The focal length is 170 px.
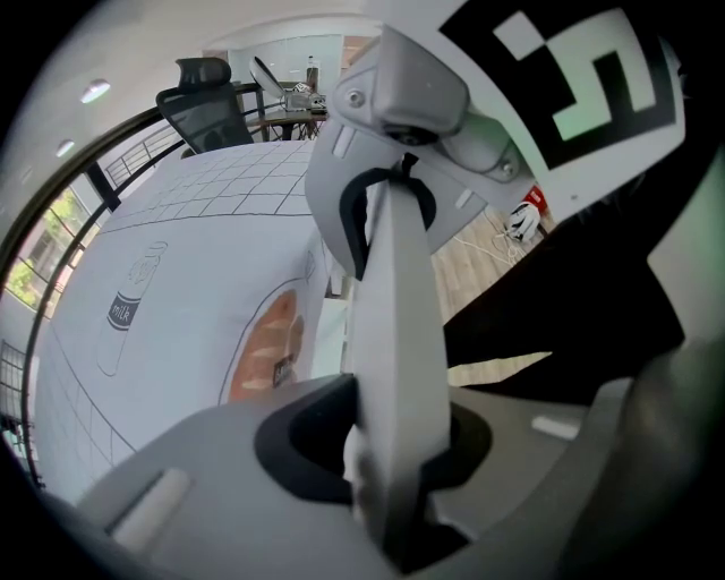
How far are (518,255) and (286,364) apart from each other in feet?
7.140

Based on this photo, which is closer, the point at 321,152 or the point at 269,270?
the point at 321,152

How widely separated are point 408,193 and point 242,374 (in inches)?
6.71

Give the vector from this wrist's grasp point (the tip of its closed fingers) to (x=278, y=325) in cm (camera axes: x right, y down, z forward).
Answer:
(-7.9, -2.4, 1.7)

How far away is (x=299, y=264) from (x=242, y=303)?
0.065 metres

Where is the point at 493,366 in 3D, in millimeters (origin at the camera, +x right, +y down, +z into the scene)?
(770, 469, 847)

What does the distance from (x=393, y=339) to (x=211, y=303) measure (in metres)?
0.166

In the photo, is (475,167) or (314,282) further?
(314,282)

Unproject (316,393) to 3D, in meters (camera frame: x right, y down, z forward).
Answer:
(-0.025, 0.053, 0.077)

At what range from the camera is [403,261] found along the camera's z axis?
0.273 ft

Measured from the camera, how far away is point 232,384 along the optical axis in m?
0.098

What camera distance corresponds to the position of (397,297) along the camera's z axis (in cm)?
7.6

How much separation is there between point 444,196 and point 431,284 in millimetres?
48

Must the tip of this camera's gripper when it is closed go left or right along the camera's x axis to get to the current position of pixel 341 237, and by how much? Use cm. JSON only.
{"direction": "left", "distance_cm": 2.4}

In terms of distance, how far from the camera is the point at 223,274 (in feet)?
0.468

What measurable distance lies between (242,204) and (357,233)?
21.6cm

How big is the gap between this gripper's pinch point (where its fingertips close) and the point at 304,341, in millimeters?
123

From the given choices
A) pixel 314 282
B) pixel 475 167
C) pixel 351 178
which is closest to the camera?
pixel 475 167

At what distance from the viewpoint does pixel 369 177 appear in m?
0.073

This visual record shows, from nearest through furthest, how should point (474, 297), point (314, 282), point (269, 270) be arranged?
point (269, 270) → point (314, 282) → point (474, 297)

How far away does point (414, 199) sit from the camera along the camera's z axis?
95mm

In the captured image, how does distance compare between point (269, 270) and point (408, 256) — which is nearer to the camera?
point (408, 256)

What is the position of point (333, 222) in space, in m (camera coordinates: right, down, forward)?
(-0.020, -0.040, 0.098)

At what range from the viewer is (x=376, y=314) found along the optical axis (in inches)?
3.83

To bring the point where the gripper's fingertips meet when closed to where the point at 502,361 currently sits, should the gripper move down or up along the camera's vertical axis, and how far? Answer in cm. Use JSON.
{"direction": "down", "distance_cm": 40.7}

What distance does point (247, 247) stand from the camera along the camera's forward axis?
0.533 feet

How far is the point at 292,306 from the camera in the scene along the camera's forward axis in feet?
0.498
